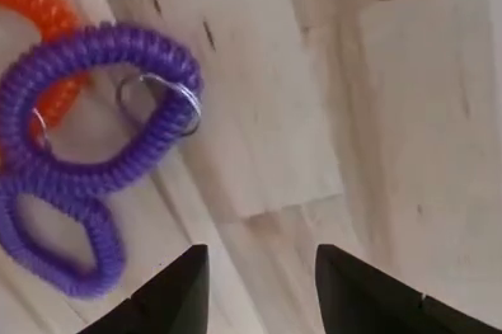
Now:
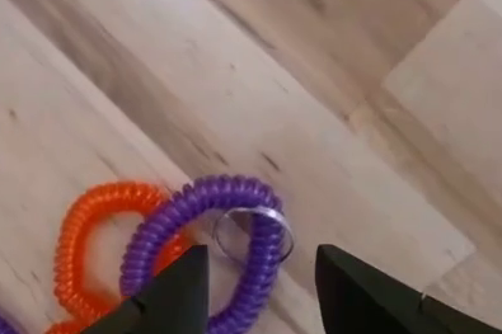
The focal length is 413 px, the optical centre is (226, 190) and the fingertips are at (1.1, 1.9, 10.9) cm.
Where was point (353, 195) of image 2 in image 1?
[273, 106]
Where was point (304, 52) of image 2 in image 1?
out of view
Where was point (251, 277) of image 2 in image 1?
[142, 145]
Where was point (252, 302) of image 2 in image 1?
[134, 168]
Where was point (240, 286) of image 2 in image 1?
[129, 149]
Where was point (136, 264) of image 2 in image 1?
[18, 92]
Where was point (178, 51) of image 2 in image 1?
out of view
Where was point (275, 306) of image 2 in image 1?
[154, 177]
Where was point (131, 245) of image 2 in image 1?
[17, 67]
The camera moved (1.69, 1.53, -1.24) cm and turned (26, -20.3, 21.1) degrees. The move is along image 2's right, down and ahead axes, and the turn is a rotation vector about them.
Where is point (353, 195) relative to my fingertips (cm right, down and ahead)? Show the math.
In image 1: (273, 106)
Lens distortion: small
Without the rotation = (273, 106) rotated by (-26, 20.3, -21.1) degrees = (432, 253)
Disparity in x = 432 - 353 = 79 px
Pixels from centre = 432 - 226 = 206 px
Depth = (focal length * move right - pixels from centre * move ahead) / disparity = (413 * 1.69 - 206 * (-1.24)) / 79 = (697.97 - (-255.44)) / 79 = 953.41 / 79 = 12.1 cm
Right of the camera = (x - centre x) * depth / focal length = (353 - 226) * 12.1 / 413 = 3.7 cm
Down from the camera = (y - centre y) * depth / focal length = (195 - 190) * 12.1 / 413 = 0.1 cm
From the fingertips = (right, down, depth) - fingertips = (3.7, 0.1, 12.1) - (1.1, 1.9, 10.9) = (2.6, -1.8, 1.2) cm
Between the fingers? no
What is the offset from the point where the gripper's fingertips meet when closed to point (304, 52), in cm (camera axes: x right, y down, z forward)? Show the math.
In image 1: out of view, so can't triangulate
Estimated depth: about 12.1 cm
Right of the camera = (x - centre x) * depth / focal length = (304 - 226) * 12.1 / 413 = 2.3 cm
Down from the camera = (y - centre y) * depth / focal length = (52 - 190) * 12.1 / 413 = -4.0 cm
From the fingertips = (right, down, depth) - fingertips = (2.3, -4.0, 12.1) - (1.1, 1.9, 10.9) = (1.2, -5.9, 1.2) cm
Between the fingers? no
